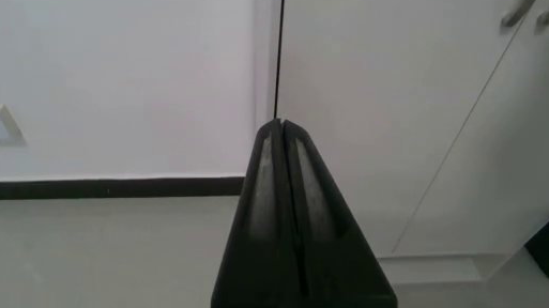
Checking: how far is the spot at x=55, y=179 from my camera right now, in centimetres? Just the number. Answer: 88.7
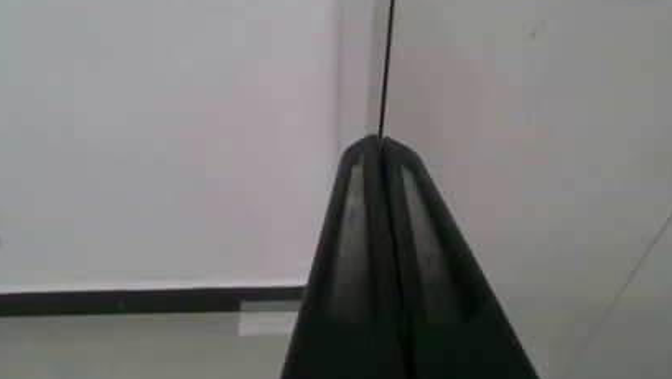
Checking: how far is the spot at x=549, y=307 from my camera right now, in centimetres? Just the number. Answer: 56.7
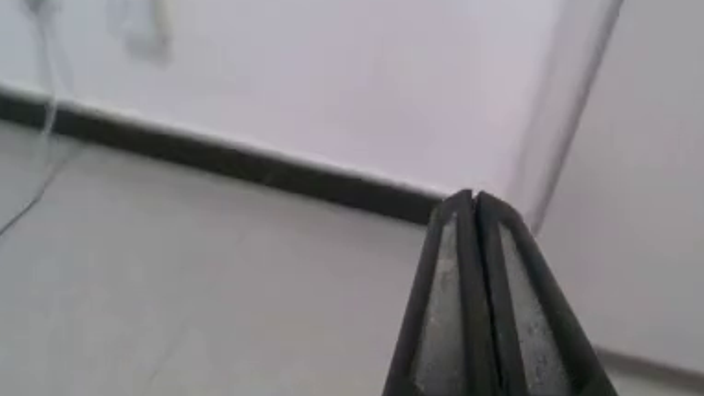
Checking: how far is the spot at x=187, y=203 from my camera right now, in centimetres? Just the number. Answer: 101.0
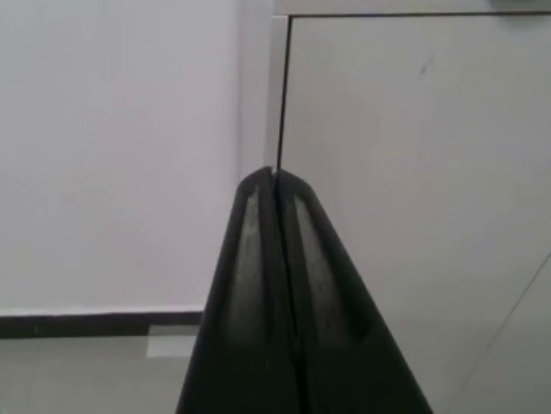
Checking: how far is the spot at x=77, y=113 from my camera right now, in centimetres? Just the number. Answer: 66.2
